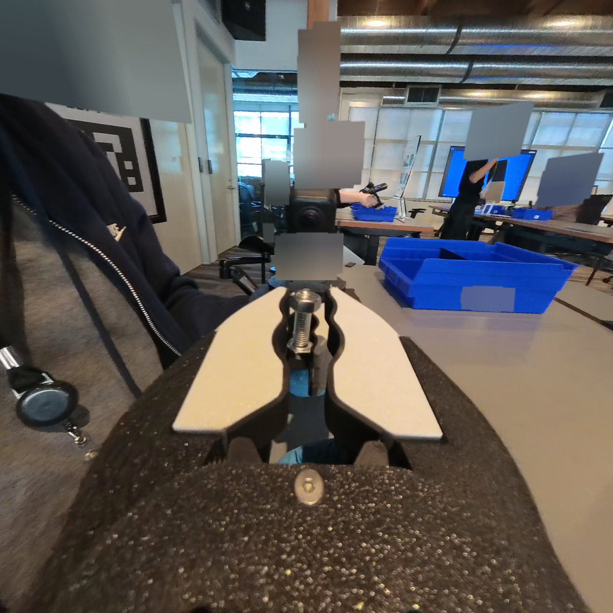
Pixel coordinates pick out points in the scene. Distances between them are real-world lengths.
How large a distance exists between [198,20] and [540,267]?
12.703 ft

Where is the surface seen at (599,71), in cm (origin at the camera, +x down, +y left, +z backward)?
(-344.2, -429.4, -377.0)

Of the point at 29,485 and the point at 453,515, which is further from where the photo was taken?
the point at 29,485

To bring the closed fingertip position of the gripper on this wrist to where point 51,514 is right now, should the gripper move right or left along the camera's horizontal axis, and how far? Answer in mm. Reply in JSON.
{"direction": "left", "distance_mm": 174}

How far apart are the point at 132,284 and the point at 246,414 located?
0.283 meters

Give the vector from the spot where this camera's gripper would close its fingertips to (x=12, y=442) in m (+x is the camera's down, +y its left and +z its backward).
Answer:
(0.098, 0.195, -0.025)

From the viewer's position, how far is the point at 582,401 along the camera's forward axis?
0.967 feet

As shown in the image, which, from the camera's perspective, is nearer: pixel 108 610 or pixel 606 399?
pixel 108 610

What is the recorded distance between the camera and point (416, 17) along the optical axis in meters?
3.374

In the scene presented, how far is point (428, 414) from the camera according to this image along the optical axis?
69mm

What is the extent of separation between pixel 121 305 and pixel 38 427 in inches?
4.92

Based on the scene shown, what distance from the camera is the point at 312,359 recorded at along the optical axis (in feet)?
0.507

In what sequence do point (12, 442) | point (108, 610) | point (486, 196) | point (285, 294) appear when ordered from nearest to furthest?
point (108, 610)
point (285, 294)
point (12, 442)
point (486, 196)

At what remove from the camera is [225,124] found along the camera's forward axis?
364.7 cm

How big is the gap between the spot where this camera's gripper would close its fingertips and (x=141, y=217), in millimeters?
333

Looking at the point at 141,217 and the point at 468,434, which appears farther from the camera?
the point at 141,217

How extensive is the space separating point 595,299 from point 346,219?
58.50 inches

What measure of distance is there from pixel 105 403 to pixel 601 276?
17.978 feet

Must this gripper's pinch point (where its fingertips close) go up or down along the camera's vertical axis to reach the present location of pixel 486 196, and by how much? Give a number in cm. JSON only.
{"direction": "up", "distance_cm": 136.0}

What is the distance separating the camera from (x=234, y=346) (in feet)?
0.289

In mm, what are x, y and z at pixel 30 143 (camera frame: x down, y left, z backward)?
(-140, 237, -221)

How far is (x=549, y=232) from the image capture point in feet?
7.582

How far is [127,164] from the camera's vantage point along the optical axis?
0.673m

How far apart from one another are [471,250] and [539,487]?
1.897 feet

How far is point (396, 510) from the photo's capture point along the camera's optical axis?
0.047 metres

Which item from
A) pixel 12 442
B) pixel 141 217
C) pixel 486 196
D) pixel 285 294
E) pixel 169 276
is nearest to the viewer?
pixel 285 294

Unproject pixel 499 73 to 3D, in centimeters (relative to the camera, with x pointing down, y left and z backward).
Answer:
(-365.1, -302.6, -402.6)
